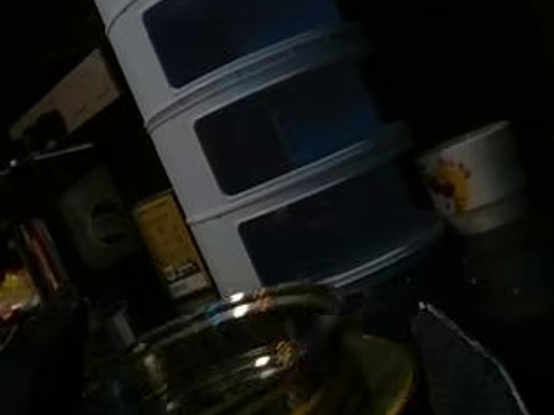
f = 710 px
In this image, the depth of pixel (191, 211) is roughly 683 millimeters.
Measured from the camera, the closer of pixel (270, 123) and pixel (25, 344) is pixel (25, 344).
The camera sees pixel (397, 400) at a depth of 310 millimeters.
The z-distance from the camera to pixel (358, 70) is 660 millimeters.
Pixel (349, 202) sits 635 millimeters from the camera.
